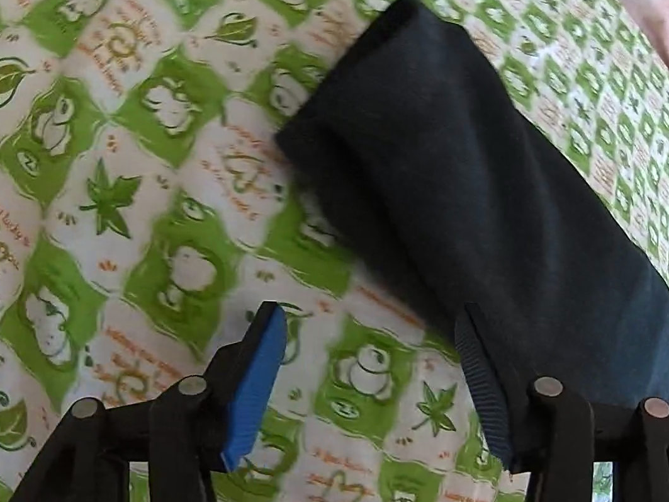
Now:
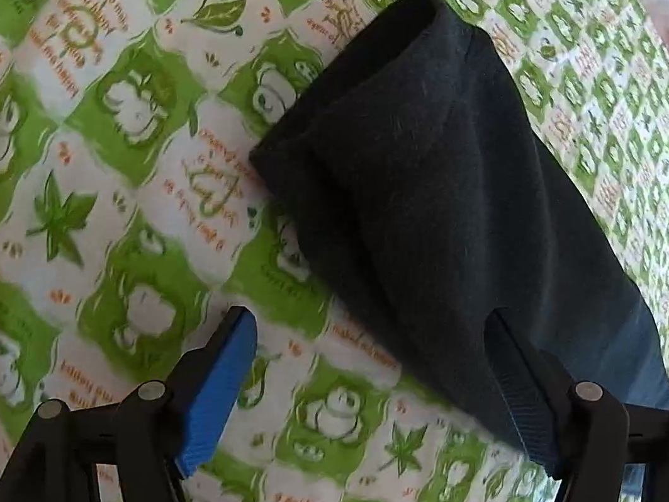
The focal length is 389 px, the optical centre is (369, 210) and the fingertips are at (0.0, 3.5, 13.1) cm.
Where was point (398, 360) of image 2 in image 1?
[422, 319]
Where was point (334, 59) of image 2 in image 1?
[337, 62]
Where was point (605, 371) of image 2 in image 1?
[625, 335]
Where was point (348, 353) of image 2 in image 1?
[375, 313]
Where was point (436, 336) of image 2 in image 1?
[456, 295]
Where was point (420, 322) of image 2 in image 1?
[440, 283]
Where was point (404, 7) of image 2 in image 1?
[389, 14]
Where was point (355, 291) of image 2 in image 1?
[377, 254]
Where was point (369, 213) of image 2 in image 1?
[379, 179]
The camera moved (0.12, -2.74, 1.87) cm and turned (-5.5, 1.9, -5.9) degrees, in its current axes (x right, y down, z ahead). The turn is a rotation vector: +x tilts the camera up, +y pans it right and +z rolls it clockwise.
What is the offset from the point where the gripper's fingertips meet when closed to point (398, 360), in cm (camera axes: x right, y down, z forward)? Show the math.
Match in image 1: (422, 319)
Lens distortion: small
Without the rotation = (422, 319) rotated by (5.5, -1.9, 5.9) degrees = (399, 283)
Shift in y = 283 - 360 = -77 px
Pixels from centre = 283 - 210 = 73 px
Depth = (focal length * move down - pixels from centre * move ahead) / shift = (389 * (-2.74) - 73 * 1.87) / (-77) = (-1065.86 - 136.51) / (-77) = -1202.37 / (-77) = 15.6 cm
Right of the camera: about 1.2 cm
Down from the camera: about 6.4 cm
Offset = (right, down, depth) - fingertips = (1.2, 6.4, 15.6) - (0.0, 3.5, 13.1) = (1.2, 2.9, 2.5) cm
Would closing now pinch that exact spot? no
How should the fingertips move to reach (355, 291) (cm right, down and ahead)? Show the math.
Match in image 1: (377, 254)
Lens distortion: small
Without the rotation = (377, 254) rotated by (5.5, -1.9, 5.9) degrees = (361, 216)
Shift in y = 216 - 291 = -75 px
Pixels from centre = 216 - 210 = 6 px
Depth = (focal length * move down - pixels from centre * move ahead) / shift = (389 * (-2.74) - 6 * 1.87) / (-75) = (-1065.86 - 11.22) / (-75) = -1077.08 / (-75) = 14.4 cm
Right of the camera = (x - centre x) * depth / focal length = (355 - 369) * 14.4 / 389 = -0.5 cm
Down from the camera = (y - centre y) * depth / focal length = (291 - 210) * 14.4 / 389 = 3.0 cm
Offset = (right, down, depth) - fingertips = (-0.5, 3.0, 14.4) - (0.0, 3.5, 13.1) = (-0.5, -0.5, 1.3) cm
Would closing now pinch that exact spot? maybe
